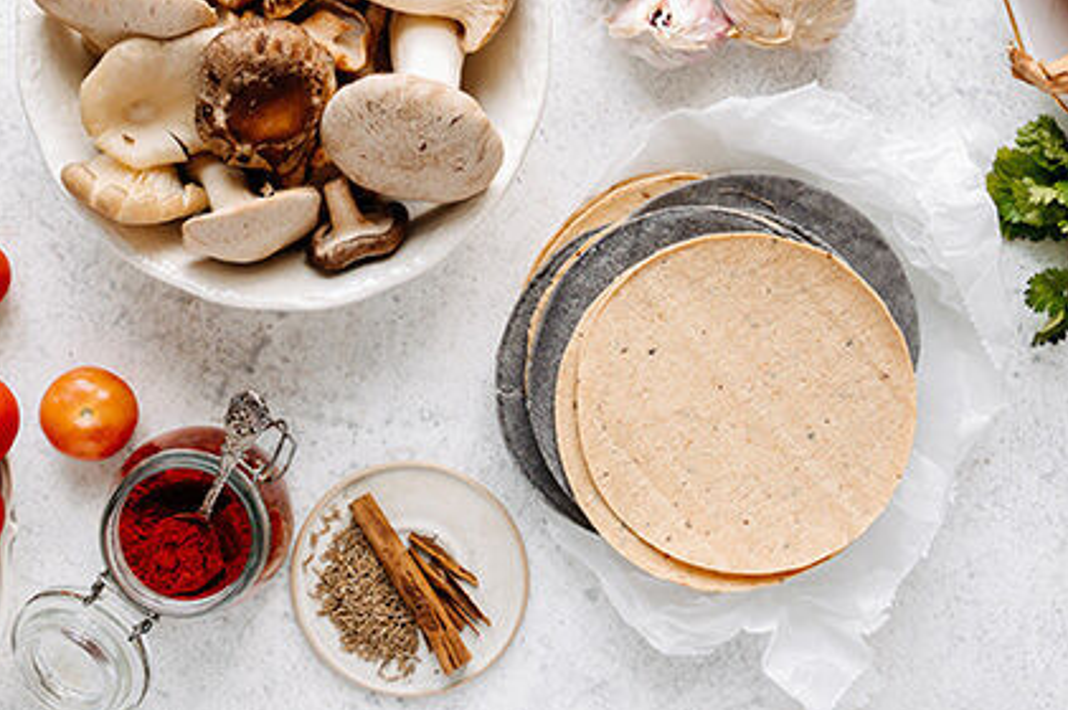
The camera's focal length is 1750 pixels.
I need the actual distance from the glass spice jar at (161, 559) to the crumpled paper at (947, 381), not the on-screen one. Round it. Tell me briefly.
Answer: Estimated: 34 cm.
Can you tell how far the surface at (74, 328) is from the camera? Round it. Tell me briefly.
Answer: Somewhere near 75 cm.
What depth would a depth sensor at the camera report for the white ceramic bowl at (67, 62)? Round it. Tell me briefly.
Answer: Around 69 cm.
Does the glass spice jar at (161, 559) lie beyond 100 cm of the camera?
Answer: no
